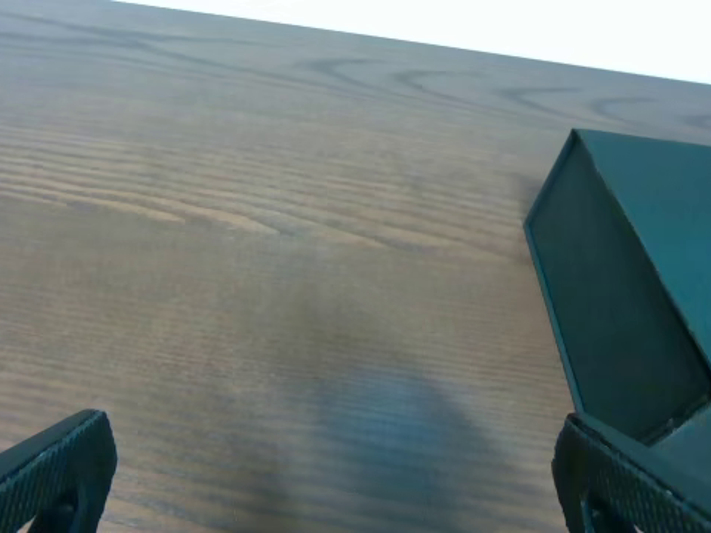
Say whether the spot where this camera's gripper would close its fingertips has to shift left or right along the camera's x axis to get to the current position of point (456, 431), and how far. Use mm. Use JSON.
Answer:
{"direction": "right", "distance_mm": 55}

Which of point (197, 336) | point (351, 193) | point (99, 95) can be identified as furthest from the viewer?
point (99, 95)

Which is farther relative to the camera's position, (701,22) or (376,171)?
(701,22)

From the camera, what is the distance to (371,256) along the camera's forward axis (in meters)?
0.312

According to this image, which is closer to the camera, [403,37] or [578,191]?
[578,191]

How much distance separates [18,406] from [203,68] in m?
0.351

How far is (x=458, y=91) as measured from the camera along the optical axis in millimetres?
492

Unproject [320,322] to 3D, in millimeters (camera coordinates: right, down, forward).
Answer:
(-20, 31, 271)

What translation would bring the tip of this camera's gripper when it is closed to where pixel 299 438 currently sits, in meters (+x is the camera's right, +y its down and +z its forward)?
(-0.020, 0.047, 0.128)

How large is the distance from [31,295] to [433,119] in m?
0.348

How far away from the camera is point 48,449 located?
7.3 centimetres

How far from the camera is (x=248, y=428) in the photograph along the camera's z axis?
0.223 meters

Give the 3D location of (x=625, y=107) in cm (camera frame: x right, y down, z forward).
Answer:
(28.4, -16.8, 51.8)

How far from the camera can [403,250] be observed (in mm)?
320

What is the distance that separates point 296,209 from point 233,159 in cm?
7.4

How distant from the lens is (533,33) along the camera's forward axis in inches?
22.40

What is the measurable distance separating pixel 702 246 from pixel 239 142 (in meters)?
0.306

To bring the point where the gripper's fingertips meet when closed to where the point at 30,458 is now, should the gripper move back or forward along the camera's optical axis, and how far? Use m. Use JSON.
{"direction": "back", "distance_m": 0.026}

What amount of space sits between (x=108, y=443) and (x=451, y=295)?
232 mm

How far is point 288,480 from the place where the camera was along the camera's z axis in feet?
0.689

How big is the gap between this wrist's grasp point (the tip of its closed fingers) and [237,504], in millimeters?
132

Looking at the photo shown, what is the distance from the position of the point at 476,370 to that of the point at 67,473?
0.718 feet

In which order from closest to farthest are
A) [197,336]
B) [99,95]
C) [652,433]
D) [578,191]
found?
1. [652,433]
2. [197,336]
3. [578,191]
4. [99,95]

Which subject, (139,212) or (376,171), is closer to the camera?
(139,212)

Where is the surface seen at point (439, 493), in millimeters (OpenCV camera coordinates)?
(37, 102, 216)

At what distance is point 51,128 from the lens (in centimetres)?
35.7

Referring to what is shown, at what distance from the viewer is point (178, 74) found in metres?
0.438
